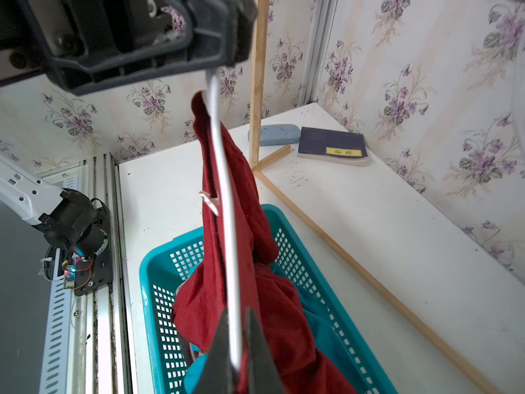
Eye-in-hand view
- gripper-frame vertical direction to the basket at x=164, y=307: down
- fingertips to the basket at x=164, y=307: 31.1 cm
